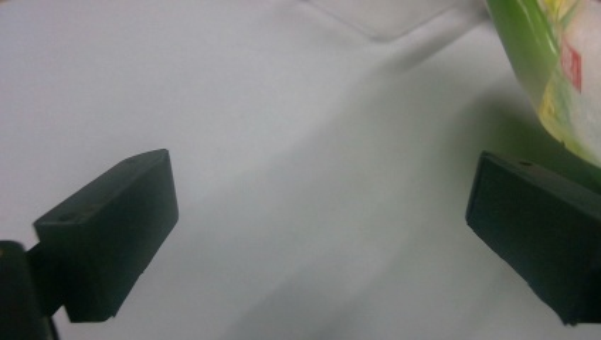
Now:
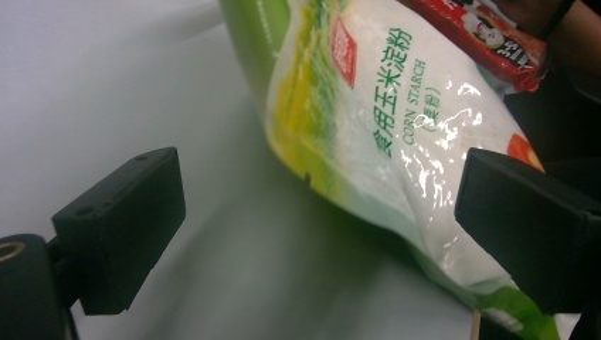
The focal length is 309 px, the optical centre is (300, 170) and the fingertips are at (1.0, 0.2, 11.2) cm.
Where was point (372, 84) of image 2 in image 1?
[598, 88]
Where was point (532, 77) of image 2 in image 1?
out of view
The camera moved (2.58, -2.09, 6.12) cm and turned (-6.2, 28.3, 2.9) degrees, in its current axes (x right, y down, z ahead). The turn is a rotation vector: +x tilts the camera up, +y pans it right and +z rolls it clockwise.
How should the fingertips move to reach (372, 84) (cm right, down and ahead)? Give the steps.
In image 1: (598, 88)
Lens distortion: too large to triangulate
Depth ~ 13.1 cm
Right of the camera = (x - centre x) * depth / focal length = (372 - 300) * 13.1 / 309 = 3.1 cm
Down from the camera = (y - centre y) * depth / focal length = (84 - 170) * 13.1 / 309 = -3.6 cm
From the fingertips = (right, down, depth) - fingertips = (3.1, -3.6, 13.1) - (1.0, 0.2, 11.2) = (2.1, -3.8, 1.9) cm
Is that point where the fingertips would close? no
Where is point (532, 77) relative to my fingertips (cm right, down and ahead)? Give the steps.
In image 1: out of view, so can't triangulate
Depth ~ 25.2 cm
Right of the camera ~ 19.1 cm
Down from the camera ~ -7.7 cm
From the fingertips = (right, down, depth) - fingertips = (19.1, -7.7, 25.2) - (1.0, 0.2, 11.2) = (18.1, -7.9, 14.0) cm
Is that point where the fingertips would close? no
